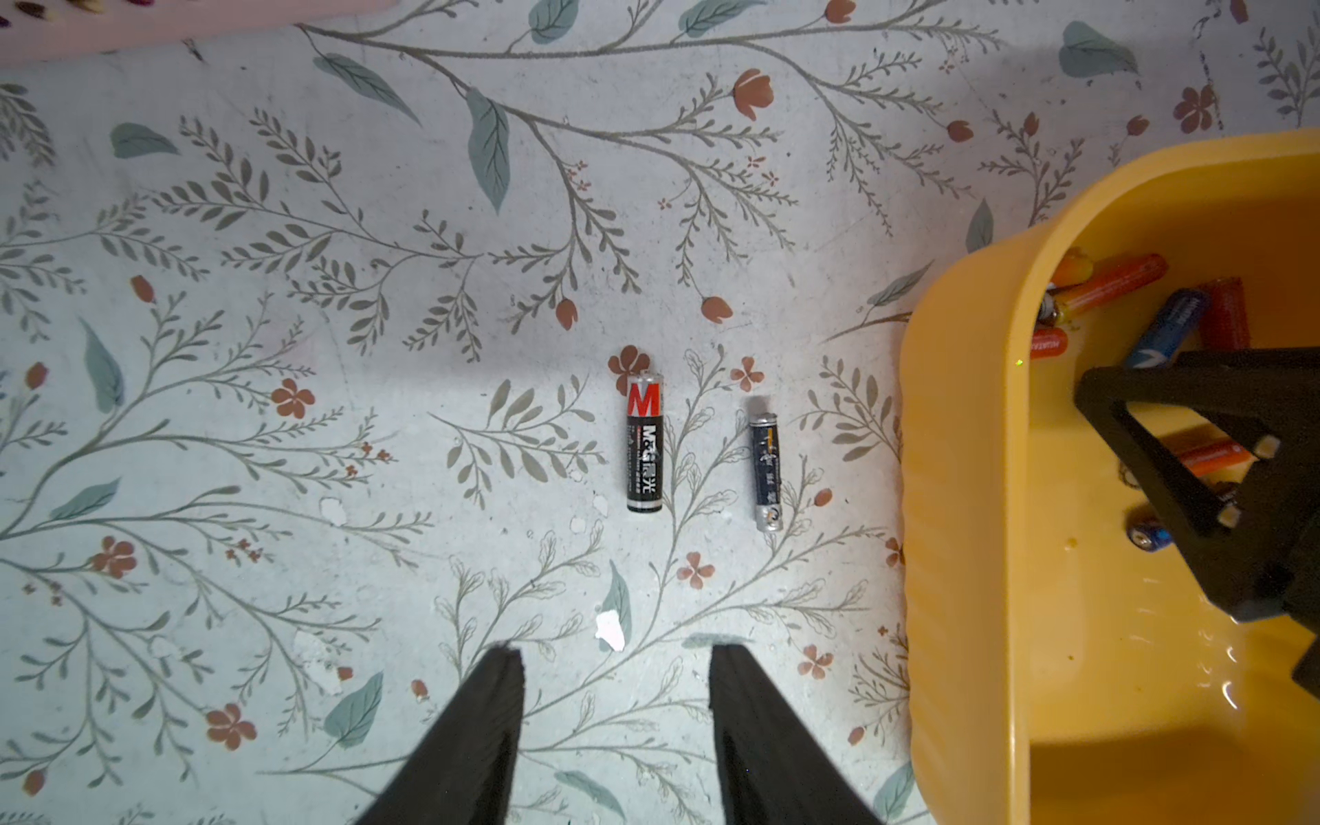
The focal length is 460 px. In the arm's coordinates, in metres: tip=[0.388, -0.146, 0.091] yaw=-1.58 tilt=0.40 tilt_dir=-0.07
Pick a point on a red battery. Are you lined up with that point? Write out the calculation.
Red battery: at (1047, 339)
Spot straight below the gripper: (624, 526)
Gap right in the picture ≈ 0.154 m
Gap up in the picture ≈ 0.068 m
Picture right, in the arm's axes = (cos(yaw), sin(yaw)) = (cos(-1.58), sin(-1.58)) = (-0.009, -1.000)
Picture up, in the arm's axes = (-sin(yaw), cos(yaw)) = (1.000, -0.009)
Move = gap right × picture right + gap up × picture up = 0.154 × (-0.009, -1.000) + 0.068 × (1.000, -0.009) = (0.067, -0.155) m
Goal = tip + move = (0.388, -0.146) + (0.067, -0.155) = (0.455, -0.301) m
Length of the move = √(0.067² + (-0.155)²) = 0.169 m
Lined up (within 0.02 m)? 0.169 ≥ 0.02, so no
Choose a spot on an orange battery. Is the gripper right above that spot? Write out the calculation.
Orange battery: at (1129, 276)
Spot straight below the gripper: (624, 526)
Gap right in the picture ≈ 0.189 m
Gap up in the picture ≈ 0.091 m
Picture right, in the arm's axes = (cos(yaw), sin(yaw)) = (cos(-1.58), sin(-1.58)) = (-0.009, -1.000)
Picture up, in the arm's axes = (-sin(yaw), cos(yaw)) = (1.000, -0.009)
Move = gap right × picture right + gap up × picture up = 0.189 × (-0.009, -1.000) + 0.091 × (1.000, -0.009) = (0.089, -0.190) m
Goal = tip + move = (0.388, -0.146) + (0.089, -0.190) = (0.477, -0.336) m
Length of the move = √(0.089² + (-0.190)²) = 0.210 m
Lined up (within 0.02 m)? 0.210 ≥ 0.02, so no
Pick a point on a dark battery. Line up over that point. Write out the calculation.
Dark battery: at (643, 385)
Spot straight below the gripper: (624, 526)
Gap right in the picture ≈ 0.007 m
Gap up in the picture ≈ 0.053 m
Picture right, in the arm's axes = (cos(yaw), sin(yaw)) = (cos(-1.58), sin(-1.58)) = (-0.009, -1.000)
Picture up, in the arm's axes = (-sin(yaw), cos(yaw)) = (1.000, -0.009)
Move = gap right × picture right + gap up × picture up = 0.007 × (-0.009, -1.000) + 0.053 × (1.000, -0.009) = (0.053, -0.007) m
Goal = tip + move = (0.388, -0.146) + (0.053, -0.007) = (0.441, -0.153) m
Length of the move = √(0.053² + (-0.007)²) = 0.053 m
Lined up before moving (within 0.02 m)? 0.053 ≥ 0.02, so no
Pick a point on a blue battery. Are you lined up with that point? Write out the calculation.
Blue battery: at (1171, 339)
Spot straight below the gripper: (624, 526)
Gap right in the picture ≈ 0.203 m
Gap up in the picture ≈ 0.069 m
Picture right, in the arm's axes = (cos(yaw), sin(yaw)) = (cos(-1.58), sin(-1.58)) = (-0.009, -1.000)
Picture up, in the arm's axes = (-sin(yaw), cos(yaw)) = (1.000, -0.009)
Move = gap right × picture right + gap up × picture up = 0.203 × (-0.009, -1.000) + 0.069 × (1.000, -0.009) = (0.067, -0.204) m
Goal = tip + move = (0.388, -0.146) + (0.067, -0.204) = (0.455, -0.350) m
Length of the move = √(0.067² + (-0.204)²) = 0.215 m
Lined up (within 0.02 m)? 0.215 ≥ 0.02, so no
